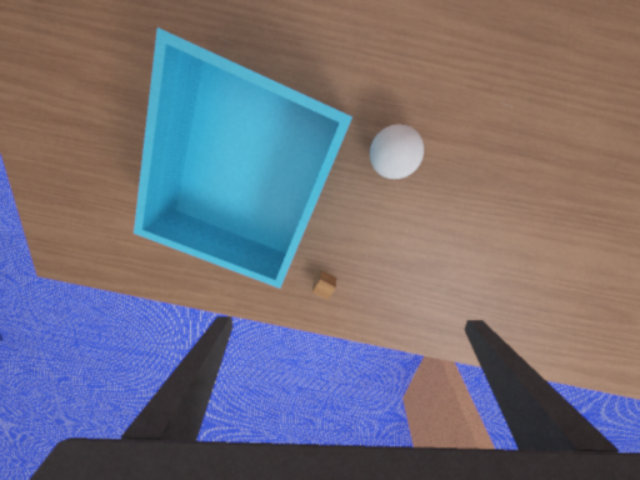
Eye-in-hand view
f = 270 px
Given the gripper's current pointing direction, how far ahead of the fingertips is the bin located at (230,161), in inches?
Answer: ~6.4 in
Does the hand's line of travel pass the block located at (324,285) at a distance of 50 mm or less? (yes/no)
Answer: no
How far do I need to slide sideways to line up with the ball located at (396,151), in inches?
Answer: 1.7 in to the right
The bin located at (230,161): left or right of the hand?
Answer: left
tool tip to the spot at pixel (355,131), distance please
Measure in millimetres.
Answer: ~176 mm
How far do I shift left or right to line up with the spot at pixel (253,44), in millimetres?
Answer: 71 mm to the left
